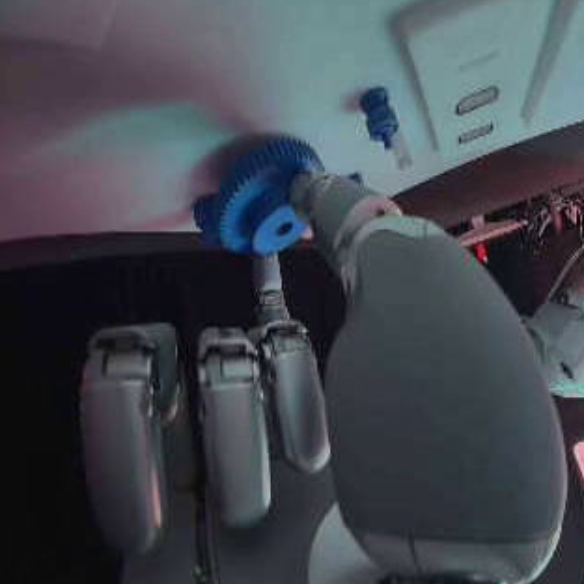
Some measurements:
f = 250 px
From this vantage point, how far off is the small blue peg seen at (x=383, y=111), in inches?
It's roughly 3.6 in from the lens.

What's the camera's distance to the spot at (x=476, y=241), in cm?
125.2 cm, roughly.

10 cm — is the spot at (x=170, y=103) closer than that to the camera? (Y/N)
Y.

